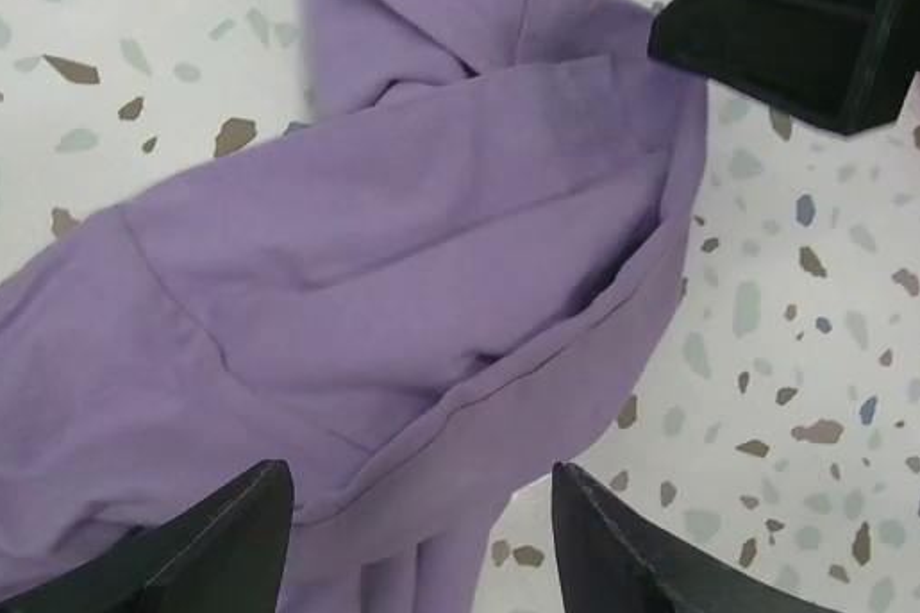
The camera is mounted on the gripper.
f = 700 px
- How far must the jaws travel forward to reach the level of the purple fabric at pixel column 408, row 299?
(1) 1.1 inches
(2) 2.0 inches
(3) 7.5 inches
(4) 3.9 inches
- 4
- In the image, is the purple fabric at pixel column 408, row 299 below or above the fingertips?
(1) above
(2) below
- 1
